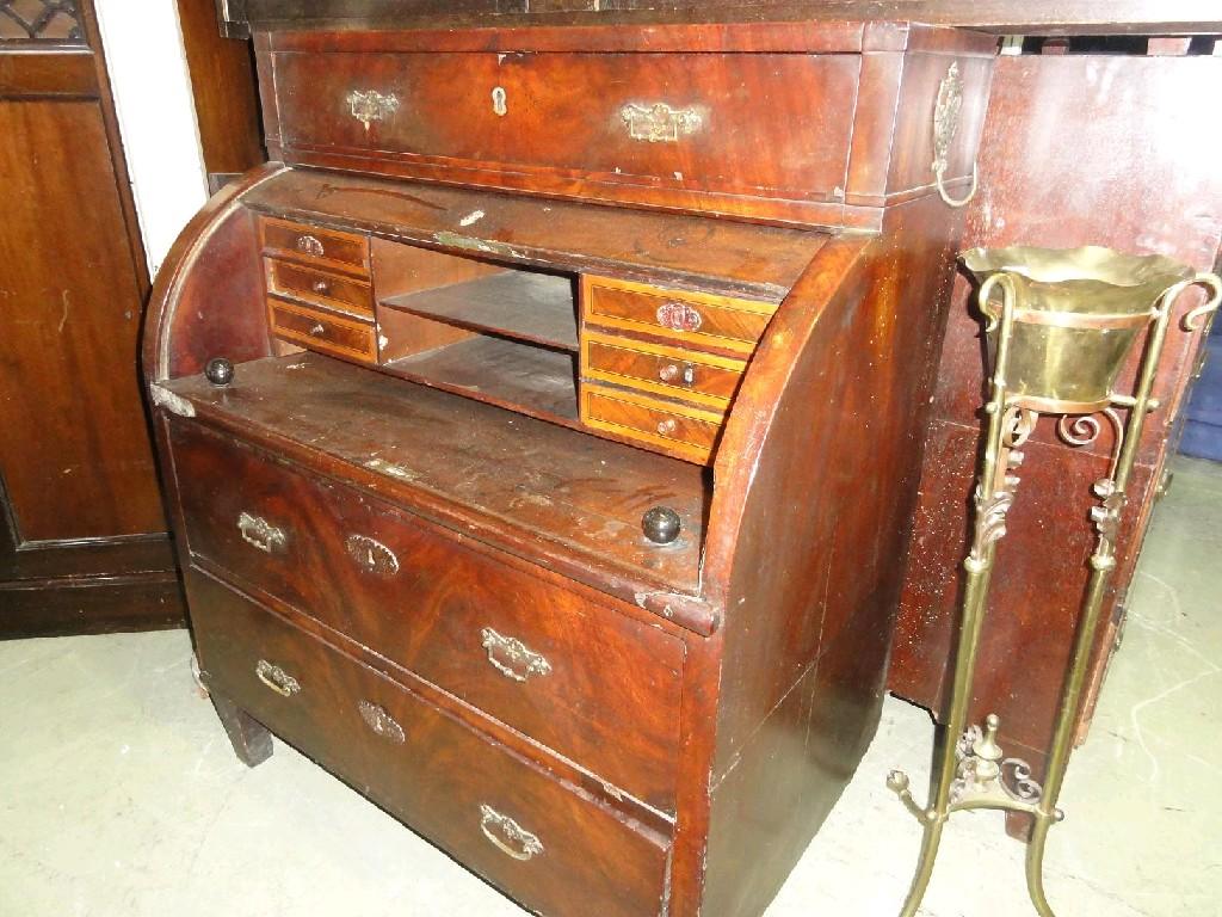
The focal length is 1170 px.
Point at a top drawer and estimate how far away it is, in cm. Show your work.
Location: (587, 115)
Edges: (278, 100), (851, 130)
Apparent size = √((851 − 278)² + (130 − 100)²) = 574 px
Physical size ≈ 78.5 cm
Distance = focal length × physical size / apparent size = 1170 × 78.5 / 574 = 160.0 cm
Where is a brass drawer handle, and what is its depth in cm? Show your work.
Location: (660, 121)
Edges: (619, 116), (703, 124)
Apparent size = √((703 − 619)² + (124 − 116)²) = 84 px
Physical size ≈ 11.1 cm
Distance = focal length × physical size / apparent size = 1170 × 11.1 / 84 = 154.6 cm
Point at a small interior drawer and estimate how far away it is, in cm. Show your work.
Location: (674, 314)
Edges: (581, 297), (763, 328)
Apparent size = √((763 − 581)² + (328 − 297)²) = 185 px
Physical size ≈ 24.0 cm
Distance = focal length × physical size / apparent size = 1170 × 24.0 / 185 = 151.8 cm
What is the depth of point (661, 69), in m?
1.525
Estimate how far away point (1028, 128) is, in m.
1.761
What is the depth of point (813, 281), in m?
1.400
